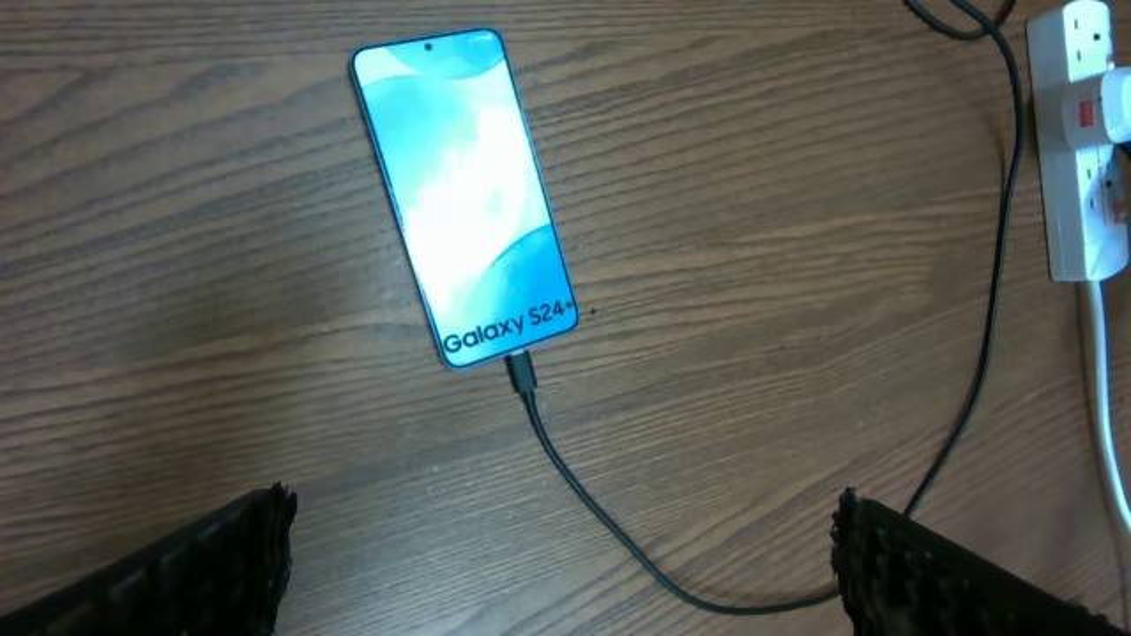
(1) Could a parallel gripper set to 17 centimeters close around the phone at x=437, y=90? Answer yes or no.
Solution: yes
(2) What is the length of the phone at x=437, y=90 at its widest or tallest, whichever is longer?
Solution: It measures roughly 15.6 centimeters.
